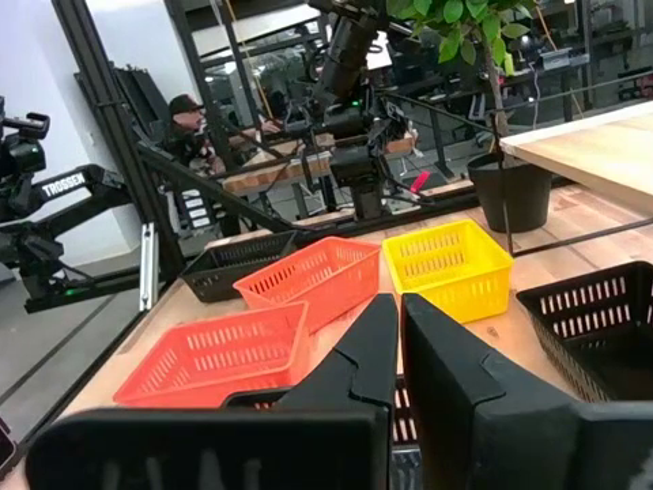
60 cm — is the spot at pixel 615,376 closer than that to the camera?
yes
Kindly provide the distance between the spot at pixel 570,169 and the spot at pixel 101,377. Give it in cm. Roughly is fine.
The distance is about 53 cm.
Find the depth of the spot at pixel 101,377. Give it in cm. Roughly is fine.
It's 53 cm away.
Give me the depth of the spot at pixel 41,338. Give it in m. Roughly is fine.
The depth is 2.92 m.
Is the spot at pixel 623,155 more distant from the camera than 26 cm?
yes
